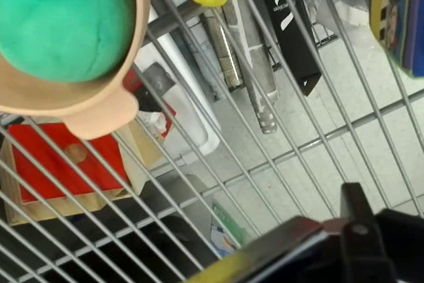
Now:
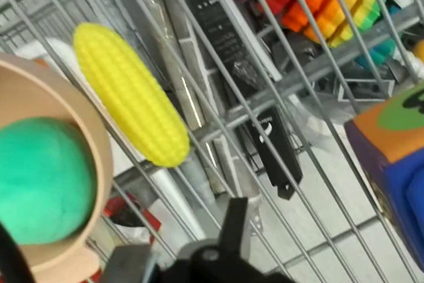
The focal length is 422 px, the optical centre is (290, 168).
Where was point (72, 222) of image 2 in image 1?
[108, 57]
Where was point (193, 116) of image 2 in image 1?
out of view
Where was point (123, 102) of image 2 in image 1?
out of view
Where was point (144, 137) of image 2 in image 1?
out of view
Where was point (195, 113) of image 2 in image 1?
out of view
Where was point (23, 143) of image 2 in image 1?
out of view
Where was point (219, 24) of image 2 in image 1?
out of view
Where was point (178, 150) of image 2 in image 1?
out of view
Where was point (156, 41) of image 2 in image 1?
out of view
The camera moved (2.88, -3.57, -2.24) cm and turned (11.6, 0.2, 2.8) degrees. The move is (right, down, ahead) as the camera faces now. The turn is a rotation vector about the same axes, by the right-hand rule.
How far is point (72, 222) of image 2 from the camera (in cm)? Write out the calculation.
In image 1: (108, 57)
Lens distortion: small
With the camera's turn undone = (108, 57) rotated by (-11.6, -0.2, -2.8) degrees = (109, 153)
Shift in y = 153 - 222 = -69 px
Pixels from centre = 153 - 168 = -15 px
Depth = (focal length * move down - pixels from centre * move ahead) / shift = (422 * (-3.57) - (-15) * (-2.24)) / (-69) = (-1506.54 - 33.6) / (-69) = -1540.14 / (-69) = 22.3 cm
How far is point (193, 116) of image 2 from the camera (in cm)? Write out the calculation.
In image 1: out of view, so can't triangulate
Estimated depth ~ 81.2 cm
